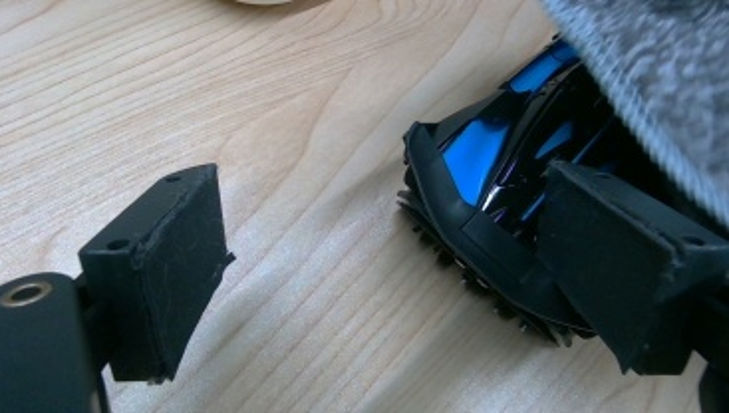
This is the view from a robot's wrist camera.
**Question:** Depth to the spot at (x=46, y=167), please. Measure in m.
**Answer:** 0.123 m

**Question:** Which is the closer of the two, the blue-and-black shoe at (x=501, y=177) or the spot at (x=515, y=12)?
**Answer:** The blue-and-black shoe at (x=501, y=177)

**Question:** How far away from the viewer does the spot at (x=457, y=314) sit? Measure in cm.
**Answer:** 11.9 cm

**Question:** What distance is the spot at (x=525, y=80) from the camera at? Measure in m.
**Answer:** 0.126 m

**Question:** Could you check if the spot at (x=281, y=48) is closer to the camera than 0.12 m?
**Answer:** No

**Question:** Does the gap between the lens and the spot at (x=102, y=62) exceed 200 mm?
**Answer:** No

